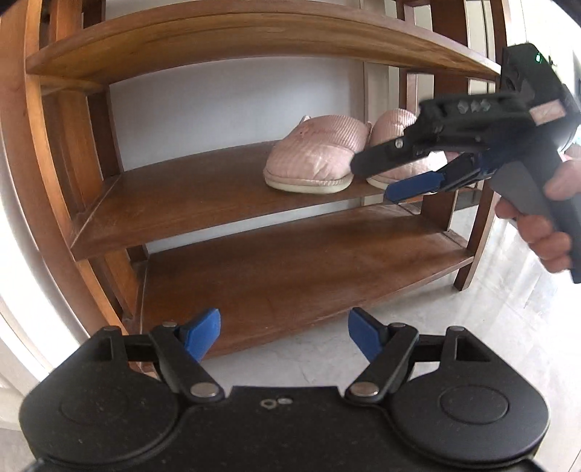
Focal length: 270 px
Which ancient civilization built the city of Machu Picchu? The Inca
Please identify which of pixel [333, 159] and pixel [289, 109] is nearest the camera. Pixel [333, 159].
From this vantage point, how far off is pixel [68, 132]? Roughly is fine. 0.23 m.
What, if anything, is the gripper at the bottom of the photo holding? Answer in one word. Nothing
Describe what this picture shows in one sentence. A brown wooden rack with a pair of pink shoes on one of its shelves stands on a pale floor, with a black gripper with blue tips at the bottom and a hand holding a similar dark device on the right.
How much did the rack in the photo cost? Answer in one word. Unknown
